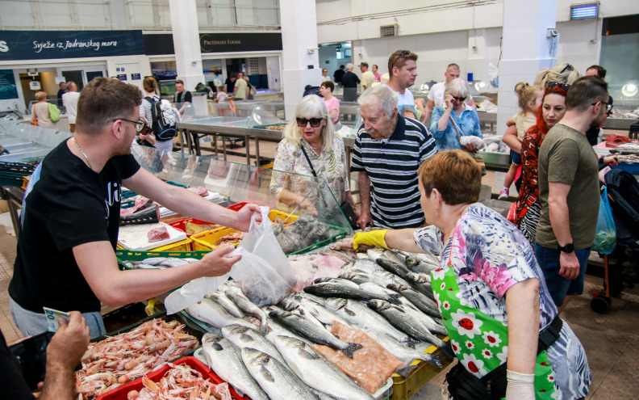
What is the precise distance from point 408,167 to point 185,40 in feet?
48.6

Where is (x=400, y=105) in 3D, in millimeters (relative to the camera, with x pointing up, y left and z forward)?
(986, -847, 4754)

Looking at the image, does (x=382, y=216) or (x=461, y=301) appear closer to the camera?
(x=461, y=301)

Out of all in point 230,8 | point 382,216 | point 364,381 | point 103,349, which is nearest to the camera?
point 364,381

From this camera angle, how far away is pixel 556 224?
2.63 meters

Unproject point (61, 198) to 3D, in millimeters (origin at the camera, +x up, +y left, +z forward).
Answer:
(6, 936, 1653)

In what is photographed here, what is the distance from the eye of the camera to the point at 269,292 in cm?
209

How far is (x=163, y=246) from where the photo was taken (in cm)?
305

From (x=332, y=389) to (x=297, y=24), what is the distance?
35.8ft

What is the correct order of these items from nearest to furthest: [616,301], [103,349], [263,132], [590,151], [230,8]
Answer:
1. [103,349]
2. [590,151]
3. [616,301]
4. [263,132]
5. [230,8]

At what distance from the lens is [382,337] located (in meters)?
1.81

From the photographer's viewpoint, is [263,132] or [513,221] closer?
[513,221]

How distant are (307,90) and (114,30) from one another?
12.3 metres

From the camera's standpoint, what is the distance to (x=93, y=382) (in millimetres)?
1786

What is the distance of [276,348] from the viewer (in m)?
1.75

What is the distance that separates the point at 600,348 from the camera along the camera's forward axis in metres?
3.42

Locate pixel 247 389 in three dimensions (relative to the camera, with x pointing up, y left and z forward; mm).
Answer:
(-659, 251, 1581)

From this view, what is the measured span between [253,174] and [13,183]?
2.66 m

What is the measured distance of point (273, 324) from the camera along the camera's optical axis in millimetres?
1893

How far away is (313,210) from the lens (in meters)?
2.98

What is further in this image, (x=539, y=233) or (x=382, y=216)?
(x=382, y=216)

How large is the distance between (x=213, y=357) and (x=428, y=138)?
7.29ft

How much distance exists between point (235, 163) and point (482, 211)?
2.71 meters
